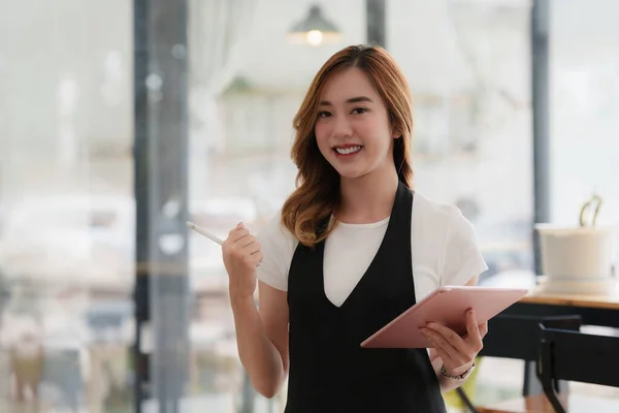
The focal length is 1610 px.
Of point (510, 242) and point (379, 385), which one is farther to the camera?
point (510, 242)

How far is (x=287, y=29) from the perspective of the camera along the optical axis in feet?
25.0

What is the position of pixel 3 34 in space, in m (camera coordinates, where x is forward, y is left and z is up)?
(6.72, 1.27, 0.72)

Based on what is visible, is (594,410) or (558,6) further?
(558,6)

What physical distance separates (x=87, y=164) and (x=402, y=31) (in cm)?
191

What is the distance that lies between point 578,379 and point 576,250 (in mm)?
791

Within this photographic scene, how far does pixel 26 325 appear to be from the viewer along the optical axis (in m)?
6.76

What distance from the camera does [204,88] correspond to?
24.2 feet

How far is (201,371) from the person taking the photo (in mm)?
7457

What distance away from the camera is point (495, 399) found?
8.45 metres

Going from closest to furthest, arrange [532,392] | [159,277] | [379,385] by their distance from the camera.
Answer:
1. [379,385]
2. [532,392]
3. [159,277]

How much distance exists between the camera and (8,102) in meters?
6.70

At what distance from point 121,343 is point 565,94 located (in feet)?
9.25

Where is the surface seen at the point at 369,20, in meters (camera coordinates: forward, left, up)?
(7.87, -0.29, 0.91)

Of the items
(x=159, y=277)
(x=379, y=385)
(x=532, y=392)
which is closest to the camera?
(x=379, y=385)

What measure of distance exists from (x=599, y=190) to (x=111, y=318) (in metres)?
2.74

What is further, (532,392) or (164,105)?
(164,105)

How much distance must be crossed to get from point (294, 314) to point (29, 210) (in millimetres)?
3840

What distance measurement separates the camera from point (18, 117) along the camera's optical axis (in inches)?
265

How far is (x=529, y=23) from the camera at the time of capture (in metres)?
8.51

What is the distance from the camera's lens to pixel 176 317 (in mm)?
7321

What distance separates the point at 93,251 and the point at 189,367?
0.79m

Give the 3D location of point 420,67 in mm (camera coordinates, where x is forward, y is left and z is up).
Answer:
(8164, -561, 702)
